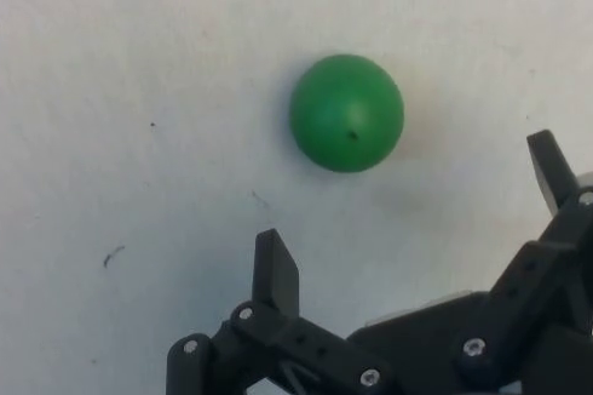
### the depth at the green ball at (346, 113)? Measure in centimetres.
26.8 cm

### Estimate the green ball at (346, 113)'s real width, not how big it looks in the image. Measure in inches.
1.7 in

